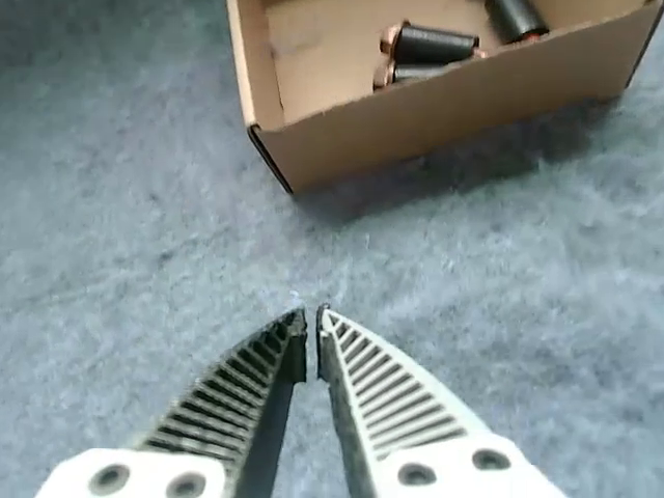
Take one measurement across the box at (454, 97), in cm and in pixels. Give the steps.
Actual size ≈ 15.2 cm
Edges: (240, 97), (613, 97)
Size in pixels = 613 - 240 = 373 px
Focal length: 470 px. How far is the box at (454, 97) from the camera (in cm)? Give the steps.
Distance = focal length · actual size / size in pixels = 470 · 15.2 / 373 = 19.2 cm
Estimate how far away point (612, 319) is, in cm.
15.9
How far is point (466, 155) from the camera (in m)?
0.200
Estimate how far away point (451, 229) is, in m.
0.187
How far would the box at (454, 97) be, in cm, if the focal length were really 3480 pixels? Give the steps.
Distance = focal length · actual size / size in pixels = 3480 · 15.2 / 373 = 141.8 cm
